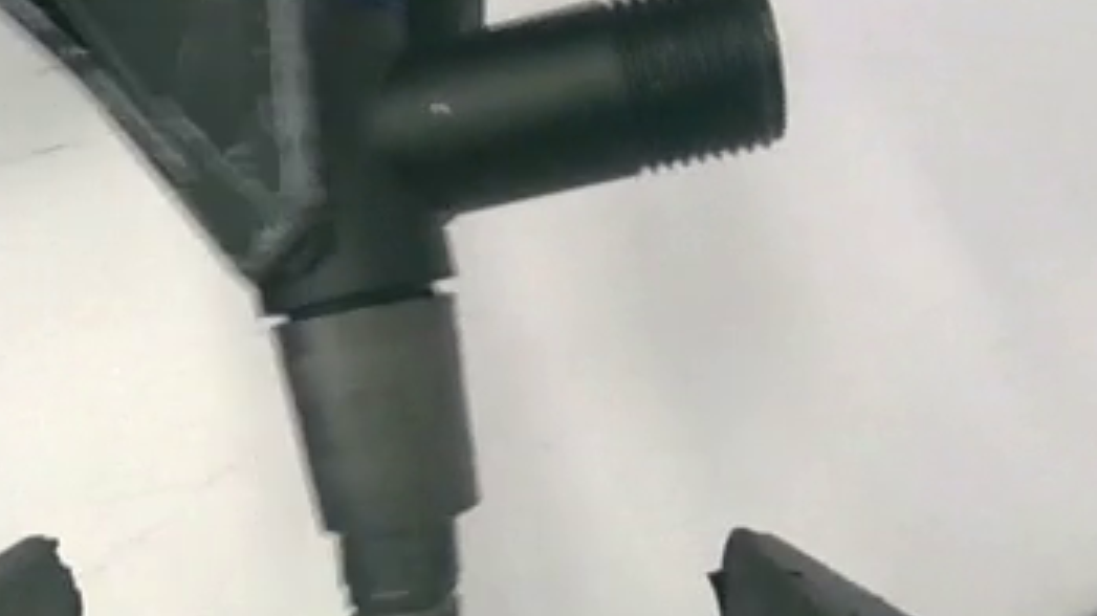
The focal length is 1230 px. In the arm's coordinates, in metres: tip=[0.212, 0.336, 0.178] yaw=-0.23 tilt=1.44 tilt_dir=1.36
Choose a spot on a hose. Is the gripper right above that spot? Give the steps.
Hose: at (397, 576)
Spot straight below the gripper: (401, 566)
Error right in the image ≈ 0.000 m
Error up in the image ≈ -0.003 m
Image right, in the arm's axes = (cos(yaw), sin(yaw)) = (cos(-0.23), sin(-0.23)) = (0.974, -0.228)
Image up, in the arm's axes = (-sin(yaw), cos(yaw)) = (0.228, 0.974)
Move = error right × image right + error up × image up = 0.000 × (0.974, -0.228) + (-0.003) × (0.228, 0.974) = (-0.001, -0.003) m
Target = tip + move = (0.212, 0.336) + (-0.001, -0.003) = (0.211, 0.333) m
Length of the move = √((-0.001)² + (-0.003)²) = 0.003 m
Lined up (within 0.02 m)? 0.003 < 0.02, so yes
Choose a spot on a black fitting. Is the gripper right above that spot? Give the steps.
Black fitting: at (655, 77)
Spot straight below the gripper: (401, 566)
Error right in the image ≈ 0.032 m
Error up in the image ≈ 0.038 m
Image right, in the arm's axes = (cos(yaw), sin(yaw)) = (cos(-0.23), sin(-0.23)) = (0.974, -0.228)
Image up, in the arm's axes = (-sin(yaw), cos(yaw)) = (0.228, 0.974)
Move = error right × image right + error up × image up = 0.032 × (0.974, -0.228) + 0.038 × (0.228, 0.974) = (0.040, 0.030) m
Target = tip + move = (0.212, 0.336) + (0.040, 0.030) = (0.252, 0.366) m
Length of the move = √(0.040² + 0.030²) = 0.050 m
Lined up (within 0.02 m)? 0.050 ≥ 0.02, so no
